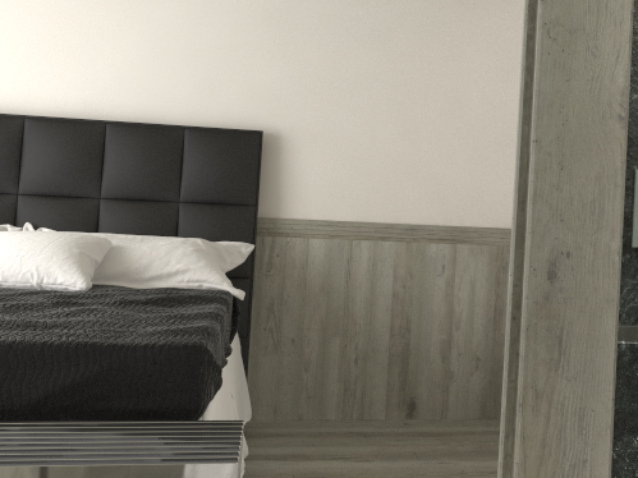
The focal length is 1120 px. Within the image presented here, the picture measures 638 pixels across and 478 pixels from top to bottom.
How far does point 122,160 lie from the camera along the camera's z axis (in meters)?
6.48

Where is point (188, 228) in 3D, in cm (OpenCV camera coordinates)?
(-68, -7, 649)

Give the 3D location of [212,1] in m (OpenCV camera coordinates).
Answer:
(-0.58, -1.34, 6.60)

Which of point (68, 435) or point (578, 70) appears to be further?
point (68, 435)

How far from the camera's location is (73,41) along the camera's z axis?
658 cm

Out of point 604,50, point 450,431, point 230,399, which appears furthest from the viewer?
point 450,431

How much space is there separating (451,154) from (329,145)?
713 mm

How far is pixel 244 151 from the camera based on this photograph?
256 inches

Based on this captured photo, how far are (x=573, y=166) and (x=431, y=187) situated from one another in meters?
4.92

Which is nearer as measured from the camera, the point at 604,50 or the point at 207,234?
the point at 604,50

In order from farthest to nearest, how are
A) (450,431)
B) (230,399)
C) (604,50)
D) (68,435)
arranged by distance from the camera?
(450,431) > (230,399) > (68,435) > (604,50)

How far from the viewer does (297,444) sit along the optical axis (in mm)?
6050

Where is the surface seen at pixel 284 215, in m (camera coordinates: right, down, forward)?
(-0.19, -0.14, 6.66)

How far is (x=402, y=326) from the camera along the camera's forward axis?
6.70 metres

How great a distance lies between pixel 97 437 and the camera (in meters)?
3.47

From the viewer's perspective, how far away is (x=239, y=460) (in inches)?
134

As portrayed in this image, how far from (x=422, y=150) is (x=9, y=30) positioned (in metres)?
2.29

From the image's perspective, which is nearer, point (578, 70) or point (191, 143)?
point (578, 70)

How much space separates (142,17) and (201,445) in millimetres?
3766

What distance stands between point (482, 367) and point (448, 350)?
23cm

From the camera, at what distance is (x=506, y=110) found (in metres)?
6.68

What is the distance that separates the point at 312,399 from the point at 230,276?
0.86 metres

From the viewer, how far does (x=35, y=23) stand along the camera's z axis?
6.57 m
